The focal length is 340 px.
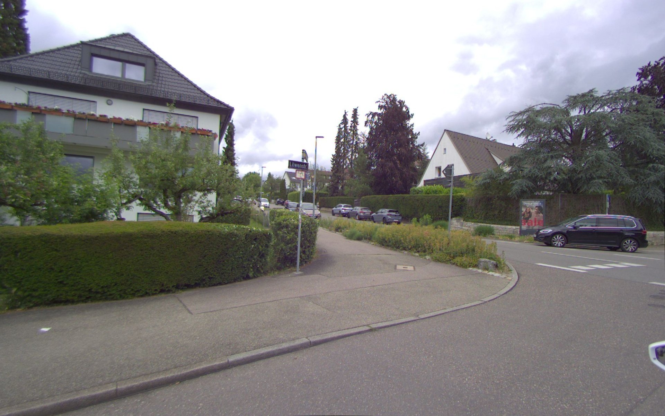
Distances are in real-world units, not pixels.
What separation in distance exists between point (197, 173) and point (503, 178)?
23439 mm

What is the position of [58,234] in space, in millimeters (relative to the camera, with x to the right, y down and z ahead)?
(-4380, 365, 5402)

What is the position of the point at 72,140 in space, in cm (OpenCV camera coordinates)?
(-1297, -334, 1683)

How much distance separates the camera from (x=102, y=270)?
5.76m

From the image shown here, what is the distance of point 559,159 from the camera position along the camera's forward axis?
74.9 ft

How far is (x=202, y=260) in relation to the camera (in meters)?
6.71

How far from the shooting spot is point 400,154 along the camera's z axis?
2198 inches

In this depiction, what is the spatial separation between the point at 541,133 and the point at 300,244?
2445 cm

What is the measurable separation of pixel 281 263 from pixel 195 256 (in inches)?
105

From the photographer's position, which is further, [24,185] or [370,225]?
[370,225]

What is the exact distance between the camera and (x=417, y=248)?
474 inches

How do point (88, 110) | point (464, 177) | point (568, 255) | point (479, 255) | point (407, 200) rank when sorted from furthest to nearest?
point (407, 200) > point (464, 177) > point (88, 110) > point (568, 255) > point (479, 255)

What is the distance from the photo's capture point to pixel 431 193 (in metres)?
30.5

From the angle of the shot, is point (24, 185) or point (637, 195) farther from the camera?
point (637, 195)

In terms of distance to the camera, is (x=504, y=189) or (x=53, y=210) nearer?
(x=53, y=210)

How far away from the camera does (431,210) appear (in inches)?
1196

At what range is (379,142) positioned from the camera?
179ft

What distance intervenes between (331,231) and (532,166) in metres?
14.9

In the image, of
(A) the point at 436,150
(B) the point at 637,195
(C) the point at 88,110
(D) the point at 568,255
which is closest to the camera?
(D) the point at 568,255

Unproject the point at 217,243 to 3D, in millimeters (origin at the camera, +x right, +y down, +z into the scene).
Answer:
(-2373, 632, 6903)

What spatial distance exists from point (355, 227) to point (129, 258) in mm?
12218

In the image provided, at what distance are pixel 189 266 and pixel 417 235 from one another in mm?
8352

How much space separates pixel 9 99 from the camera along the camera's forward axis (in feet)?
53.2
